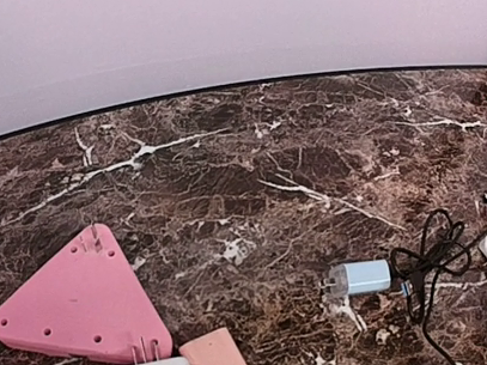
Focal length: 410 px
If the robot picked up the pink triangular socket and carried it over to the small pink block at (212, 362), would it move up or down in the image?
Down.
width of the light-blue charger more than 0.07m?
No.
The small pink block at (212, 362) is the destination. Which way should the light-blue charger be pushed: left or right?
Left.
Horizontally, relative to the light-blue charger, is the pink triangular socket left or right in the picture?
Left.
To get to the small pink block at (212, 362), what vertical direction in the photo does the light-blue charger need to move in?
Down.
